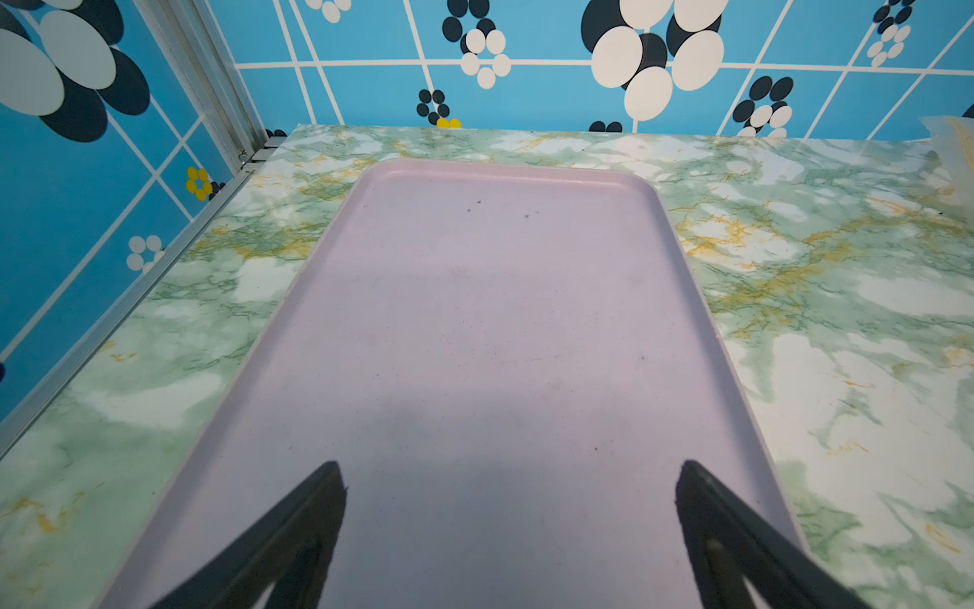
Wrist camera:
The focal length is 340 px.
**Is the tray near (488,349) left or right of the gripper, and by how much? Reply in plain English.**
I'd say 0.9 centimeters to the left.

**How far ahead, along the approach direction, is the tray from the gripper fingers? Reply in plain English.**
About 11.4 centimeters along the axis.

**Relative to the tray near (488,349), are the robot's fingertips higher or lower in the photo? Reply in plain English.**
In the photo, the robot's fingertips appear lower than the tray near (488,349).

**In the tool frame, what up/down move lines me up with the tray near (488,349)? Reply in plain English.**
Move 4.3 centimeters down.

